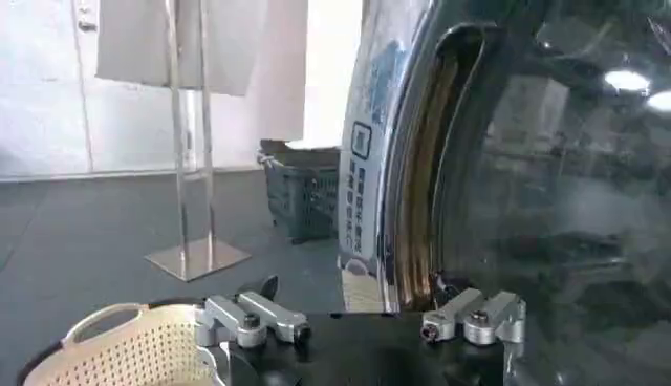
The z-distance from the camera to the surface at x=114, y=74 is 1044 mm.
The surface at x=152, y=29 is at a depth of 1064 mm.
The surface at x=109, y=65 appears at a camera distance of 1025 mm.
